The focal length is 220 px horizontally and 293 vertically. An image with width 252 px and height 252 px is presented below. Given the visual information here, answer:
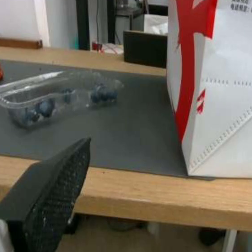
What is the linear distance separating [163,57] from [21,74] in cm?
40.4

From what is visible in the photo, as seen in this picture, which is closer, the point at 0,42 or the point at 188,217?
the point at 188,217

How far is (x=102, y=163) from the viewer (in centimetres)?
30.3

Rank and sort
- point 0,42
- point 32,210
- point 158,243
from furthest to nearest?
point 158,243 > point 0,42 > point 32,210

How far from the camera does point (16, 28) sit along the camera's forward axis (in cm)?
88.7

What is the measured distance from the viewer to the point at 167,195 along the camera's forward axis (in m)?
0.249

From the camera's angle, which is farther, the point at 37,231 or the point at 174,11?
the point at 174,11

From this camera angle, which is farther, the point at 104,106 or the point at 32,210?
the point at 104,106

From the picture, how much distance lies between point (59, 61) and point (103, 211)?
0.562 meters

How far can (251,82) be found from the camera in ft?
0.749

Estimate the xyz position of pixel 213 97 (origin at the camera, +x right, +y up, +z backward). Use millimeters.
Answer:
(98, 24, -234)

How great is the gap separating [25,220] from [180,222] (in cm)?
20.2

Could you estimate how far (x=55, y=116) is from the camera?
41.4 cm

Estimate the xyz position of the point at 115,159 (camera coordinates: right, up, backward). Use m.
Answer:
(-0.014, -0.035, -0.309)

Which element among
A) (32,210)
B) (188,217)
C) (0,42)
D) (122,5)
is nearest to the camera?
(32,210)

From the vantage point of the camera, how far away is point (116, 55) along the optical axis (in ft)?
2.783

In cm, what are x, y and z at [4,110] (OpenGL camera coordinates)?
(-21.2, 1.9, -42.9)

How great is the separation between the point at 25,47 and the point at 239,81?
0.846 m

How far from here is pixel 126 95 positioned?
50.8 cm

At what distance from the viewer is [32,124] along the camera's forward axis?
38.7 cm

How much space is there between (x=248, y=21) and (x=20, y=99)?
38.5 centimetres

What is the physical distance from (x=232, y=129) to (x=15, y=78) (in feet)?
1.725

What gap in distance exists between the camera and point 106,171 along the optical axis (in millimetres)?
289
